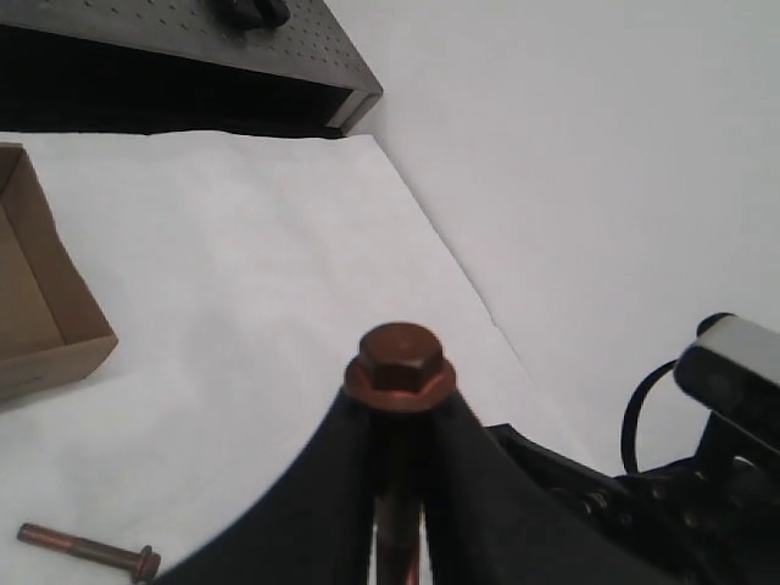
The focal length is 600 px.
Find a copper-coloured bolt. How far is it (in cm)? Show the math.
Location: (399, 372)
Opposite edges: (400, 323), (400, 411)
Size in the image = 411 - 323 = 88 px
Real size: about 1.6 cm
Distance from the camera = focal length * real size / size in the image = 600 * 1.6 / 88 = 10.9 cm
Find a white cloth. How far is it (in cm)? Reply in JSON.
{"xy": [239, 258], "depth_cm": 52.9}
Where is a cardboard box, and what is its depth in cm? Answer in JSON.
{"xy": [57, 335], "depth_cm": 37.6}
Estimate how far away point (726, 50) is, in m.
0.595
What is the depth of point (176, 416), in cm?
40.6
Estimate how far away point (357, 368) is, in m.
0.107
